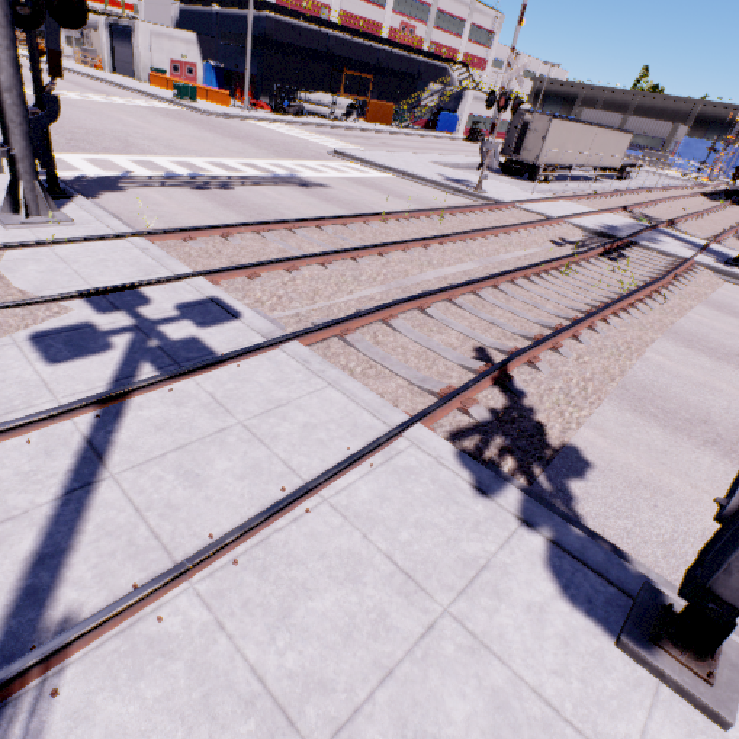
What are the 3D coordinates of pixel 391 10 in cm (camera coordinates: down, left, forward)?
(-3962, -228, 5093)

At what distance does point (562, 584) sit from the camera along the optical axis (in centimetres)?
376

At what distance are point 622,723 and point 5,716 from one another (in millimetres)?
3499

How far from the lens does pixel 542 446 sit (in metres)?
5.69

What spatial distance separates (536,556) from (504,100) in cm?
1918

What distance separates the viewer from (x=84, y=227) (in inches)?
327

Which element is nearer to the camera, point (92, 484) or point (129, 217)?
point (92, 484)

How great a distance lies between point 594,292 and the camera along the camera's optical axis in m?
11.2

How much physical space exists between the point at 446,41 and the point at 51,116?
65.4m

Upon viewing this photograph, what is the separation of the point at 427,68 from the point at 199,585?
69900 millimetres

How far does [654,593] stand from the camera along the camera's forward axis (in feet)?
12.3

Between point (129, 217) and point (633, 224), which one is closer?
point (129, 217)

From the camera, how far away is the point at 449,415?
5674 millimetres

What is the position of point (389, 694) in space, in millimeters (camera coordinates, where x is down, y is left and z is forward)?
(1936, -113, 2810)

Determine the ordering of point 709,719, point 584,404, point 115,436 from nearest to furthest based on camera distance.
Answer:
1. point 709,719
2. point 115,436
3. point 584,404

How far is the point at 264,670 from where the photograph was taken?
2767mm

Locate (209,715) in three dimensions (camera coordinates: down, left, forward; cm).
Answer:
(189, 88, 252)

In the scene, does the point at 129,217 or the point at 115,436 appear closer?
the point at 115,436

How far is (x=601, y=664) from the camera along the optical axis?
129 inches

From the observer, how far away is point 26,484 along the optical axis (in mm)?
3476

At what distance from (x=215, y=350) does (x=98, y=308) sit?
5.93 feet

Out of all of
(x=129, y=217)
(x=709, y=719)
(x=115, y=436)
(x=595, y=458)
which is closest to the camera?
(x=709, y=719)

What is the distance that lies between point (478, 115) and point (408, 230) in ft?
181
